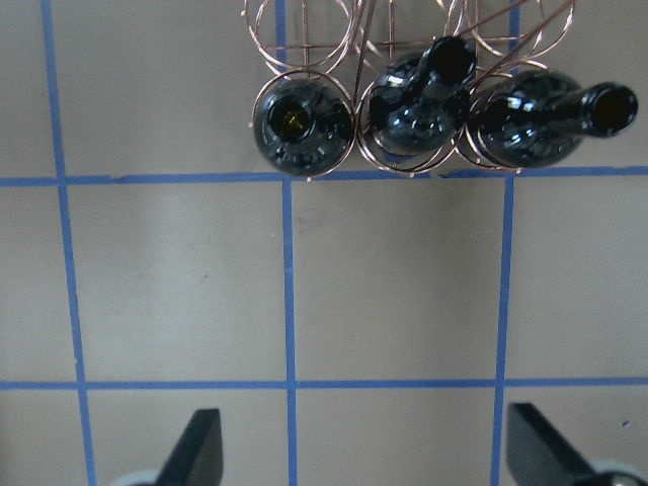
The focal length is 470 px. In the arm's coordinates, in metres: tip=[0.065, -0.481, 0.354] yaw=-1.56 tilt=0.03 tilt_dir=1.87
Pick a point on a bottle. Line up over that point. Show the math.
Bottle: at (534, 116)
Going straight down, the gripper lands at: (348, 262)
Offset right in the picture ≈ 0.124 m
Offset up in the picture ≈ 0.124 m
Picture right, in the arm's axes = (cos(yaw), sin(yaw)) = (cos(-1.56), sin(-1.56)) = (0.011, -1.000)
Picture up, in the arm's axes = (-sin(yaw), cos(yaw)) = (1.000, 0.011)
Move = offset right · picture right + offset up · picture up = 0.124 · (0.011, -1.000) + 0.124 · (1.000, 0.011) = (0.125, -0.123) m
Goal = tip + move = (0.065, -0.481) + (0.125, -0.123) = (0.190, -0.604) m
Distance to move = √(0.125² + (-0.123)²) = 0.175 m
Lined up to begin with (within 0.02 m)? 0.175 ≥ 0.02, so no
